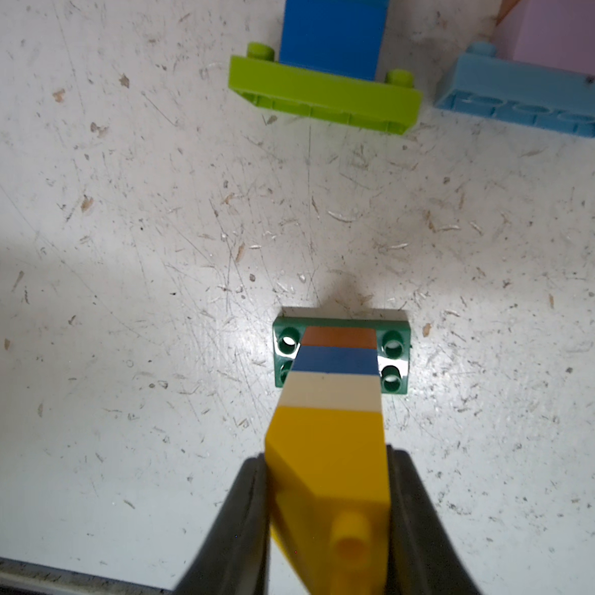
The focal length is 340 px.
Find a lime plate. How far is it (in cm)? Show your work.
Pixel: (322, 95)
Edges: (229, 70), (419, 107)
Span in pixels = sqrt((419 - 229)^2 + (107 - 70)^2) = 194 px
True span ≈ 6.2 cm
Distance = focal length * true span / span in pixels = 340 * 6.2 / 194 = 10.9 cm
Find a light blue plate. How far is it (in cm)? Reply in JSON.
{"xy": [551, 105], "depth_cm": 10.6}
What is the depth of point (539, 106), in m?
0.109
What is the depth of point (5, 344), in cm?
17.7
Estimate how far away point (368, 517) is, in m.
0.070
